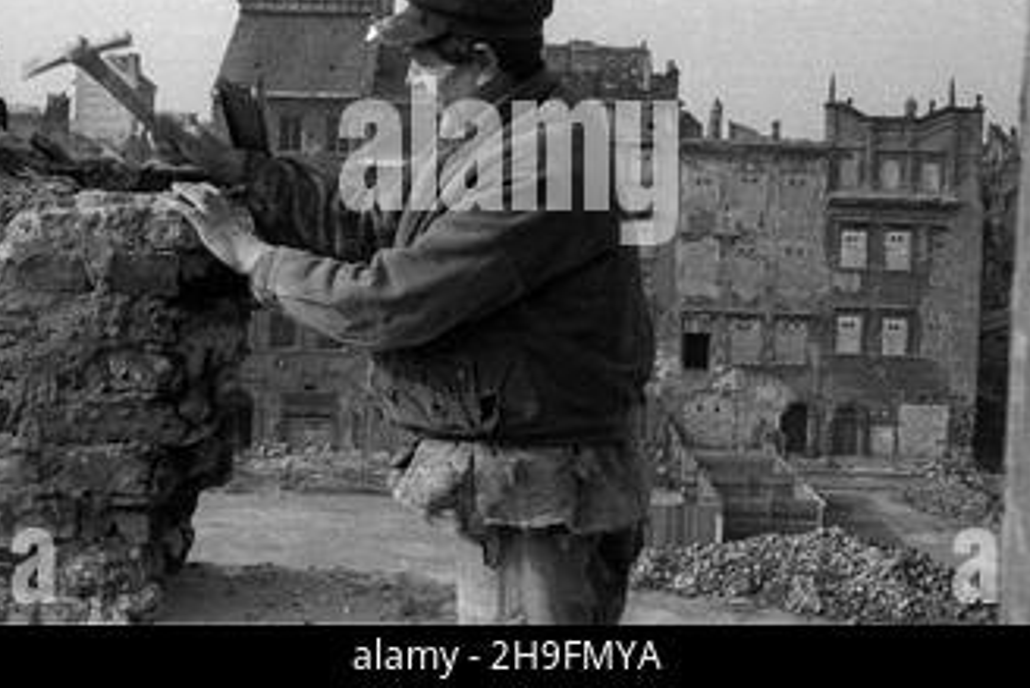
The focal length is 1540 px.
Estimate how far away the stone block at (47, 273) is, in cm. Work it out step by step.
Edge pixels: (2, 272), (89, 276)
Physical size ≈ 23.0 cm
Apparent size = √((89 − 2)² + (276 − 272)²) = 87 px
Distance from the camera = focal length × physical size ÷ apparent size = 1540 × 23.0 ÷ 87 = 407.1 cm
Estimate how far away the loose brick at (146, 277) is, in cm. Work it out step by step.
Edge pixels: (106, 265), (180, 273)
Physical size ≈ 19.7 cm
Apparent size = √((180 − 106)² + (273 − 265)²) = 74 px
Distance from the camera = focal length × physical size ÷ apparent size = 1540 × 19.7 ÷ 74 = 410.0 cm
